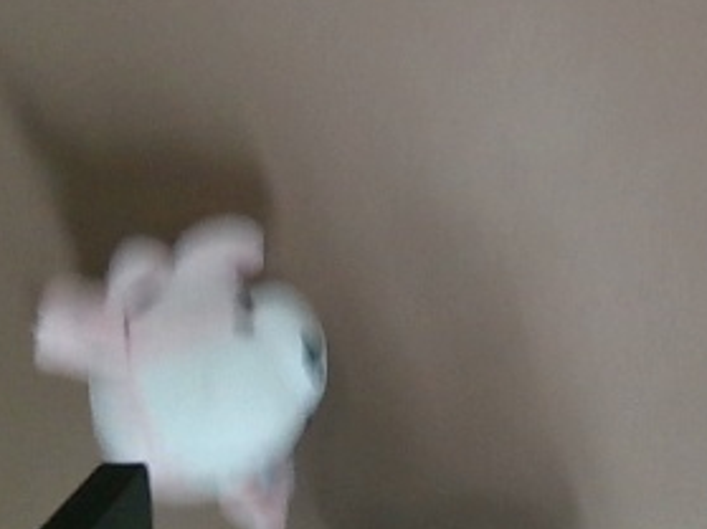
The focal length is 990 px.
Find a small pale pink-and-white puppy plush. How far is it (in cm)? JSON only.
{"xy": [201, 363], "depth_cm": 48.4}
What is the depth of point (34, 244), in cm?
56.9
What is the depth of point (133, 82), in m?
0.539
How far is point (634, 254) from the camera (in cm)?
64.0
